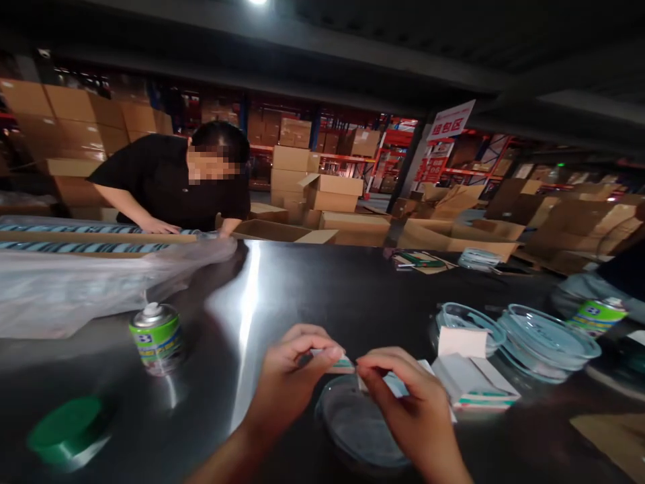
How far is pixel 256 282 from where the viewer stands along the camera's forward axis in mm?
3489

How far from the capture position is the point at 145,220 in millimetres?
780

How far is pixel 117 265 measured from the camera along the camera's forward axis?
0.484m

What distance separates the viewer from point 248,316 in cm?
305.9

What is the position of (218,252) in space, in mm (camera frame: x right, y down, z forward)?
(-366, 48, 733)

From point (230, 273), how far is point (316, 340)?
0.667 metres

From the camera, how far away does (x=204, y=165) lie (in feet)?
2.227

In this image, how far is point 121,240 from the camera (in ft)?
2.199

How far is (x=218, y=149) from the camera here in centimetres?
66.2

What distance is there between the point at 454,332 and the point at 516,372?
25.1 cm

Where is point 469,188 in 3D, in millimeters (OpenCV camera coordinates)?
(2633, -1272, 3898)

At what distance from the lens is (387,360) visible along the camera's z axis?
0.736 ft

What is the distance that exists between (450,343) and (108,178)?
1.175m

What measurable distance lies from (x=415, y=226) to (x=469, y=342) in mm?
1526

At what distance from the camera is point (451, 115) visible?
11.862ft

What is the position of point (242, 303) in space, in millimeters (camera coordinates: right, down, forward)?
(-1205, 1219, 3151)
